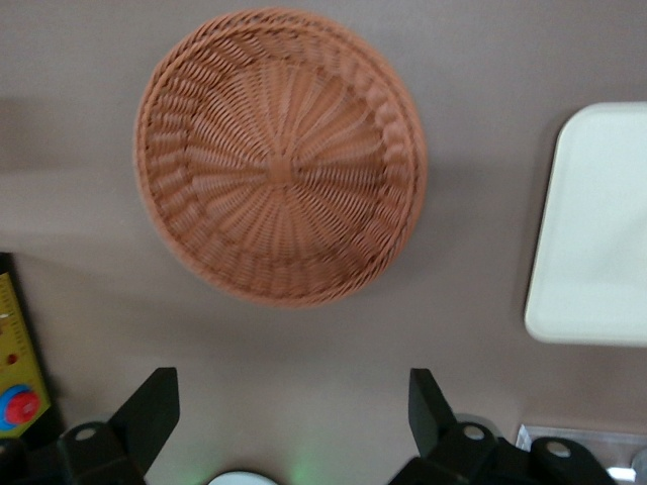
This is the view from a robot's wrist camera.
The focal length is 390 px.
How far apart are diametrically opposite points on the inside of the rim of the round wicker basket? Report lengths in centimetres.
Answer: 27.3
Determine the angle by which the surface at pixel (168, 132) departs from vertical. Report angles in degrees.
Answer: 28
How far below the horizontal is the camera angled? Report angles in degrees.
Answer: 68
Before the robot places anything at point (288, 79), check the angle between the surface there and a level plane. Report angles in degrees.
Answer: 0
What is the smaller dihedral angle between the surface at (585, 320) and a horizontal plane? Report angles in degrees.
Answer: 2
